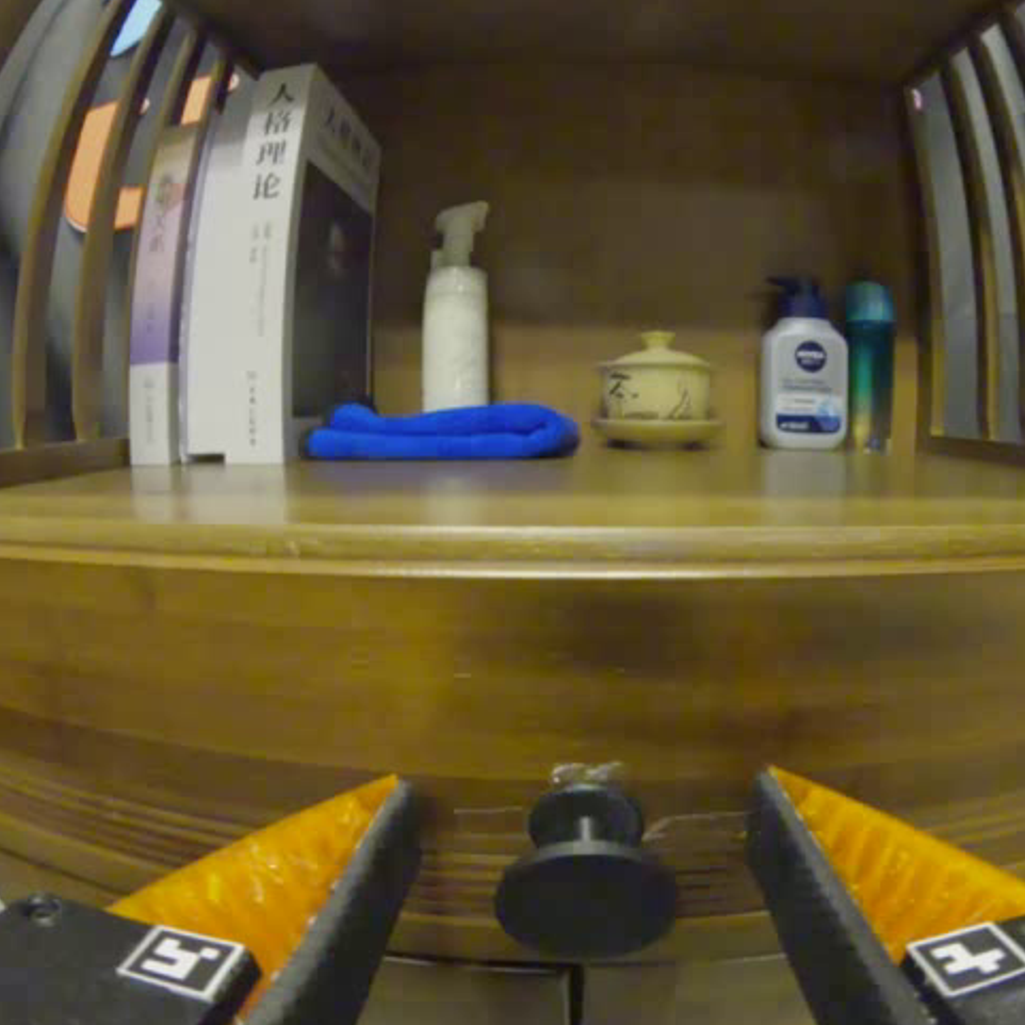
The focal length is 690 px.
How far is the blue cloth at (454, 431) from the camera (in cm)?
36.9
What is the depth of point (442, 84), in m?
0.43
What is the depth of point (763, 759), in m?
0.15
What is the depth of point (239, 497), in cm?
20.1
